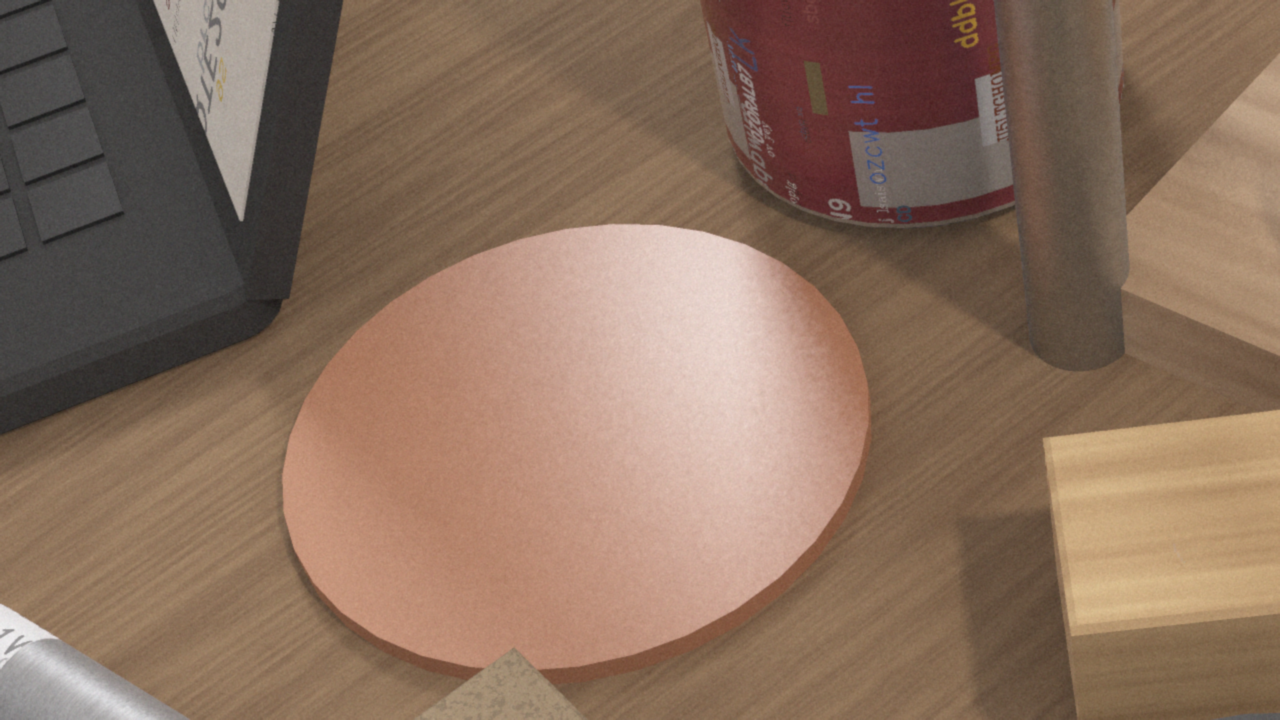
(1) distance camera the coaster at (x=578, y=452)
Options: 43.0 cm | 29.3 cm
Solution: 43.0 cm
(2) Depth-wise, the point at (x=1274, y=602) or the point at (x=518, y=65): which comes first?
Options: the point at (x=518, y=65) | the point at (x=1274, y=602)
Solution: the point at (x=1274, y=602)
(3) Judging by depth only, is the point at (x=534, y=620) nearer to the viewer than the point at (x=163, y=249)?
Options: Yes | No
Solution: Yes
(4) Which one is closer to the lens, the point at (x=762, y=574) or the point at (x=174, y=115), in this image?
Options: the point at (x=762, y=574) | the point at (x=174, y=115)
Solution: the point at (x=762, y=574)
